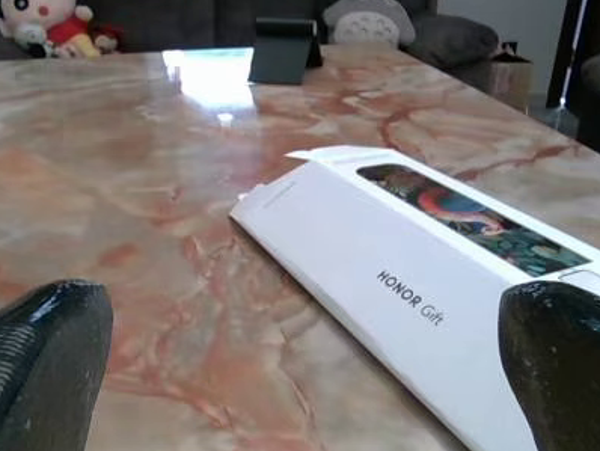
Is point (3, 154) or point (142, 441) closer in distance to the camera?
point (142, 441)

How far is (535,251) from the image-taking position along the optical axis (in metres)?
0.256

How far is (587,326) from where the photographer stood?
0.079 metres

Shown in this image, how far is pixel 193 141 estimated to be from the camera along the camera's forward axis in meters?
0.493

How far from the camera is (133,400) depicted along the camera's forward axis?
21.7 centimetres

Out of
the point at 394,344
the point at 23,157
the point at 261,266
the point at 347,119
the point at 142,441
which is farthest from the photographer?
the point at 347,119

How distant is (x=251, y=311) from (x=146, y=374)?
58 millimetres

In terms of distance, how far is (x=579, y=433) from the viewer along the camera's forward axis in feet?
0.261

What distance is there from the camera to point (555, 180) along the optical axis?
0.430m

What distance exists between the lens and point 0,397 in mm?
60

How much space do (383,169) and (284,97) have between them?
0.317 meters

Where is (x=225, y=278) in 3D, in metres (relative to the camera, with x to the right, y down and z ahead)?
(-0.036, 0.026, 0.296)

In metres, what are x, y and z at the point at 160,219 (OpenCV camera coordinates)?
(-0.083, -0.003, 0.358)

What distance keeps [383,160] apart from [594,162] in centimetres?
21.0

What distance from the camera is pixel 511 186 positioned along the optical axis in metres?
0.417

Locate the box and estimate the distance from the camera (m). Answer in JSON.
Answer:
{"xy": [453, 275], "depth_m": 0.244}
